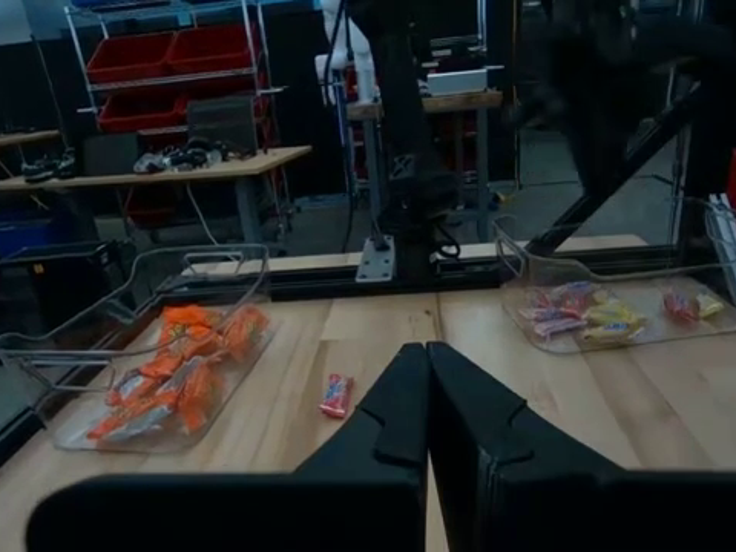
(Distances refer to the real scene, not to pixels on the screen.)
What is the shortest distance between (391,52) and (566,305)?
0.361 m

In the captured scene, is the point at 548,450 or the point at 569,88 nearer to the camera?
the point at 548,450

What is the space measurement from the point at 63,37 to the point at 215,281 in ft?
12.094

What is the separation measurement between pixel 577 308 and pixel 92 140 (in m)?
2.858

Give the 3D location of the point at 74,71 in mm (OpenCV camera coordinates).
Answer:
(-2057, -1435, 3479)

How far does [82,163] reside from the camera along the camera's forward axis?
2.718 meters

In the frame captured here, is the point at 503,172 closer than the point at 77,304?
No

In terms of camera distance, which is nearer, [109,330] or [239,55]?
[109,330]

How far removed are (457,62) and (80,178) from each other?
2.181 metres

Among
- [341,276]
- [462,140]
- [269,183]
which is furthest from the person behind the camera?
[462,140]

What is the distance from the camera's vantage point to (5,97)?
3514mm

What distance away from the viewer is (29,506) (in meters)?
0.377

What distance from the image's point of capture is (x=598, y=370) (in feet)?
1.534

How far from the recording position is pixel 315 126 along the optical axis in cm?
357.4

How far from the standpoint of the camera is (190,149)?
8.807 feet

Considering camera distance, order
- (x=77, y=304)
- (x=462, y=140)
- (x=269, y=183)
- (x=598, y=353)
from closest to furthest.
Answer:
(x=598, y=353), (x=77, y=304), (x=269, y=183), (x=462, y=140)

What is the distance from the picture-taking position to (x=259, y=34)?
340.5 centimetres

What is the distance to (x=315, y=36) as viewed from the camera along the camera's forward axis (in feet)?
11.250

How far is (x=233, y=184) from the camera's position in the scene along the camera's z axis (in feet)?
9.751

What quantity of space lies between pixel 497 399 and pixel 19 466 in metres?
0.492

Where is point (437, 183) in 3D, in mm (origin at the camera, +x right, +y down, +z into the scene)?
(87, -115, 618)

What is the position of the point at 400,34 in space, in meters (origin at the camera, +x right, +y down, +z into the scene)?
(0.039, -0.288, 0.591)

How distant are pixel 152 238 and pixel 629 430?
3.688 meters
